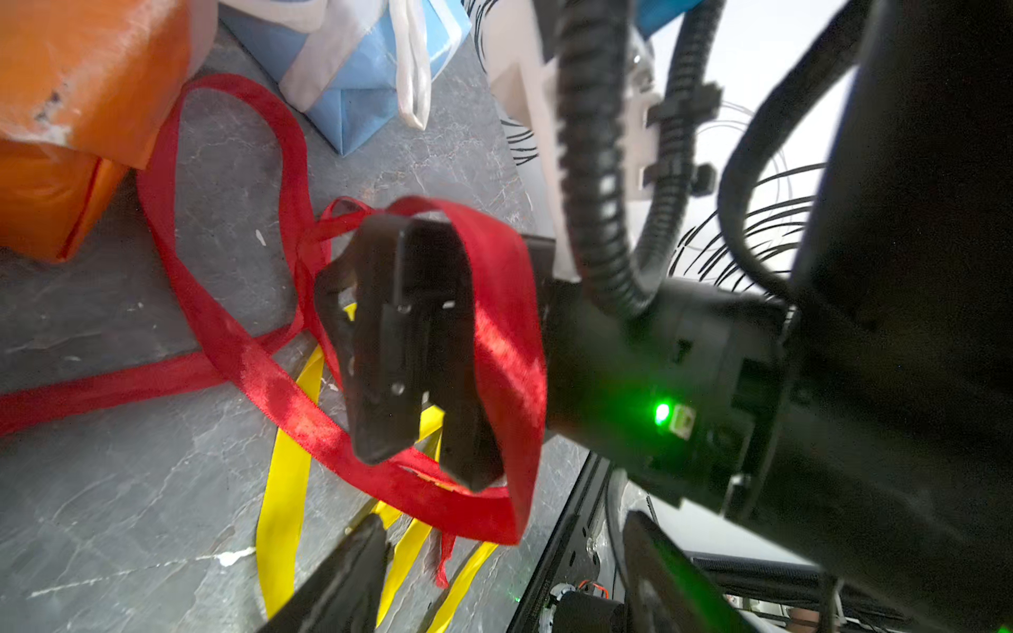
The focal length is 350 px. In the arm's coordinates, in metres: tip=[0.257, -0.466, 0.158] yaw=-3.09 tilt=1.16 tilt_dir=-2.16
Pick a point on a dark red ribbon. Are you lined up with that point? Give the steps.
Dark red ribbon: pixel (233, 357)
Where the gripper would land, going straight down: (263, 493)
Offset right in the picture ≈ -0.028 m
Offset up in the picture ≈ 0.059 m
Picture right, in the arm's axes = (cos(yaw), sin(yaw)) = (cos(-3.09), sin(-3.09)) = (-0.999, -0.052)
Picture up, in the arm's axes = (-sin(yaw), cos(yaw)) = (0.052, -0.999)
Move = offset right · picture right + offset up · picture up = -0.028 · (-0.999, -0.052) + 0.059 · (0.052, -0.999) = (0.031, -0.057) m
Goal = tip + move = (0.257, -0.466) + (0.031, -0.057) = (0.288, -0.523) m
Length of the move = √(0.031² + (-0.057)²) = 0.065 m
Lined up (within 0.02 m)? 0.065 ≥ 0.02, so no
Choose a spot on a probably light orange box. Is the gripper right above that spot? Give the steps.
Probably light orange box: pixel (100, 60)
Where the gripper would land, going straight down: (263, 493)
Offset right in the picture ≈ -0.097 m
Offset up in the picture ≈ 0.115 m
Picture right, in the arm's axes = (cos(yaw), sin(yaw)) = (cos(-3.09), sin(-3.09)) = (-0.999, -0.052)
Picture up, in the arm's axes = (-sin(yaw), cos(yaw)) = (0.052, -0.999)
Move = offset right · picture right + offset up · picture up = -0.097 · (-0.999, -0.052) + 0.115 · (0.052, -0.999) = (0.103, -0.110) m
Goal = tip + move = (0.257, -0.466) + (0.103, -0.110) = (0.360, -0.576) m
Length of the move = √(0.103² + (-0.110)²) = 0.151 m
Lined up (within 0.02 m)? 0.151 ≥ 0.02, so no
